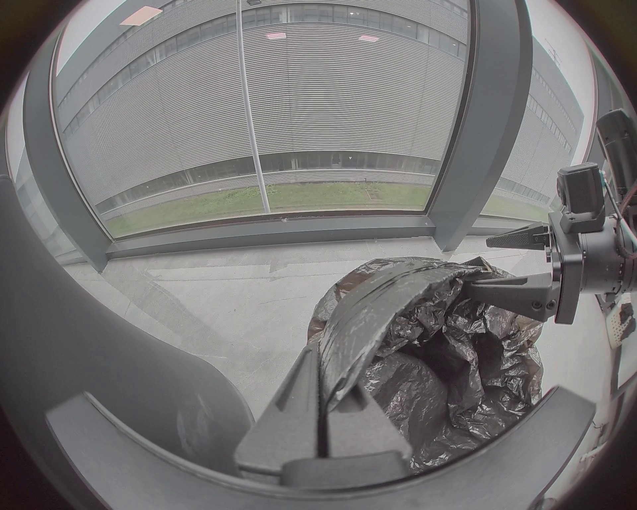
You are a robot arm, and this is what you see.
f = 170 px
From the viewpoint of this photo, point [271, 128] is 36.7 centimeters away.
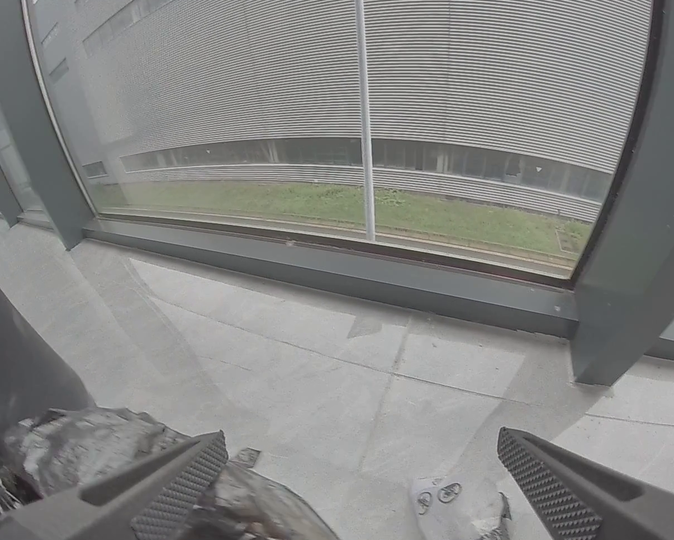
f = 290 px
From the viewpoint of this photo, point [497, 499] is 18.6 centimeters away.
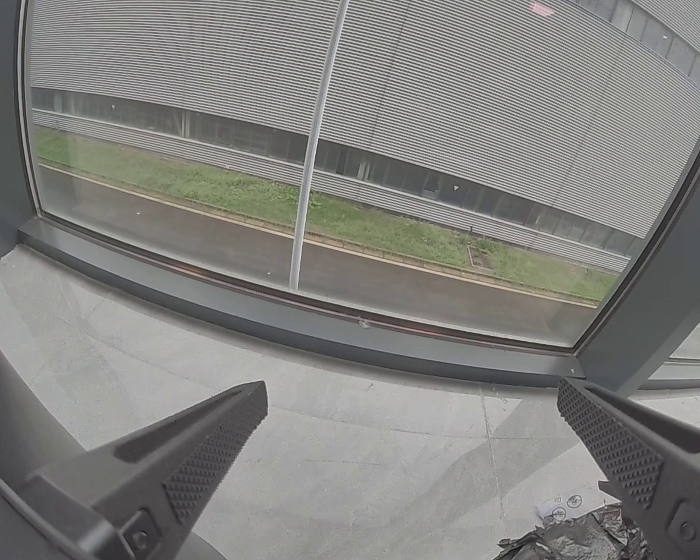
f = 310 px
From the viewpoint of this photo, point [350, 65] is 37.9 centimeters away.
